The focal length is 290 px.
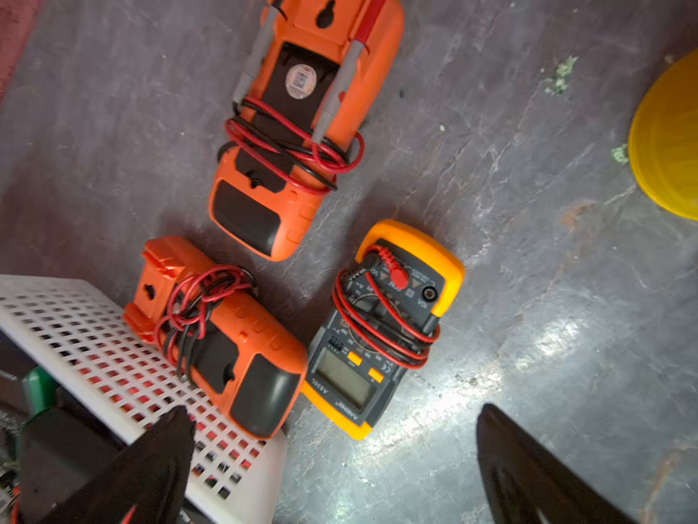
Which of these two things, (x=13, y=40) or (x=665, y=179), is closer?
(x=665, y=179)

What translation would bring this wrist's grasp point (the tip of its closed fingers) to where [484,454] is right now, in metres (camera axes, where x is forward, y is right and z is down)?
(0.000, 0.048, 0.007)

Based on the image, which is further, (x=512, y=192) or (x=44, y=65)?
(x=44, y=65)

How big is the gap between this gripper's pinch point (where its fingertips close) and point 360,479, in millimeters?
212

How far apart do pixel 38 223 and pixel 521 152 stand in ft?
1.575

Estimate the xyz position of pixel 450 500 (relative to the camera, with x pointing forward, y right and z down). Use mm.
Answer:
(246, 81, 179)

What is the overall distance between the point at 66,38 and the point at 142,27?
96 mm

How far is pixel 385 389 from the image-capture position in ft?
0.659

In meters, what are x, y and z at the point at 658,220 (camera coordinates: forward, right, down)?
(0.187, 0.183, -0.023)

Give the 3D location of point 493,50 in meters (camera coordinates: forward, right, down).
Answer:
(0.190, 0.091, -0.125)

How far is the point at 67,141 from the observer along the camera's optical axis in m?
0.281

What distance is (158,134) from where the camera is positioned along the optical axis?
256 mm

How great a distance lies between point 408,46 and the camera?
20.0 centimetres

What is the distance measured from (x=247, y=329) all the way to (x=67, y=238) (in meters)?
0.267

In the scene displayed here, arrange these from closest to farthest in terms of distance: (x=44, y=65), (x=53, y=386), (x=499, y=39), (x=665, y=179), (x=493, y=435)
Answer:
(x=493, y=435) < (x=665, y=179) < (x=499, y=39) < (x=53, y=386) < (x=44, y=65)

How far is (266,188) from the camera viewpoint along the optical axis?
0.188 meters

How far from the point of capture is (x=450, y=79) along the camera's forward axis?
19.8 centimetres

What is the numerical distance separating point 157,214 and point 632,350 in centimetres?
38.3

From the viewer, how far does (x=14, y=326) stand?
0.182 metres

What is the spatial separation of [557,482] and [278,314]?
218mm

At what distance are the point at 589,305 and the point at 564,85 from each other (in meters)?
0.130

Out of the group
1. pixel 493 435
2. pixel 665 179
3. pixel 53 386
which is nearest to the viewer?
pixel 493 435

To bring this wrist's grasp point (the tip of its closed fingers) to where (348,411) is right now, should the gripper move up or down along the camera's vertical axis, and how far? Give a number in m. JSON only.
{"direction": "down", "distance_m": 0.051}

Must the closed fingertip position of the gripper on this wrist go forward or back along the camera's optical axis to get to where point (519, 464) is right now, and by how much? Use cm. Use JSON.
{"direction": "back", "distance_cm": 2.0}

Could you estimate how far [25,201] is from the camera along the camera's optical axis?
1.015 feet

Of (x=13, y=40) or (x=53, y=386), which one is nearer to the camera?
(x=53, y=386)

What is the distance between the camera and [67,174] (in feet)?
0.946
